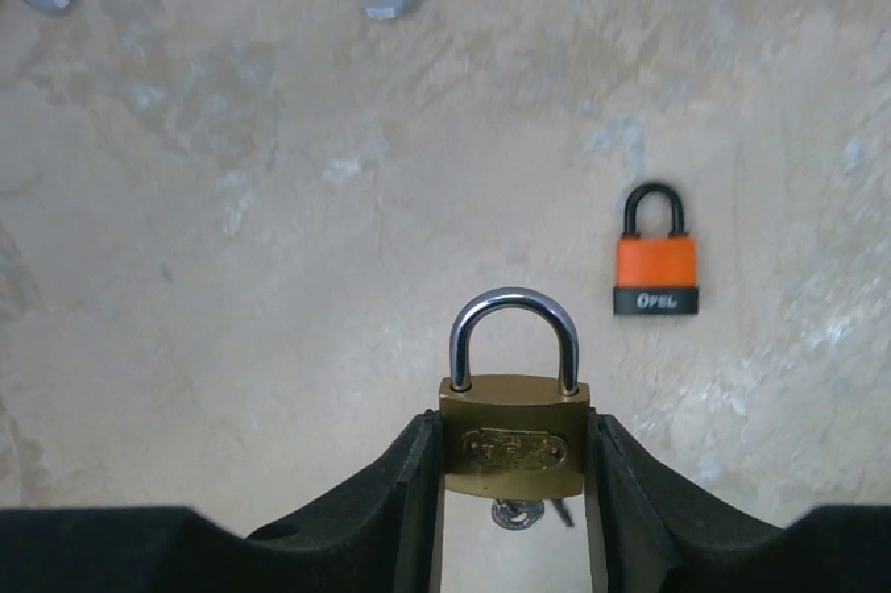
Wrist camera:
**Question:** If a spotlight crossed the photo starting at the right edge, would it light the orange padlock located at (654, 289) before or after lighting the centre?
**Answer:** Before.

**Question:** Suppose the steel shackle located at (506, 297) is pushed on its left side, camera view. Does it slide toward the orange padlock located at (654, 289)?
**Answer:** Yes.

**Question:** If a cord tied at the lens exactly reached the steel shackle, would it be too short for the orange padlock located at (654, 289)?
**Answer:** Yes.

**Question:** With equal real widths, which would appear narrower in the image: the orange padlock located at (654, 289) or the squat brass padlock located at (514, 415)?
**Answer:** The orange padlock.

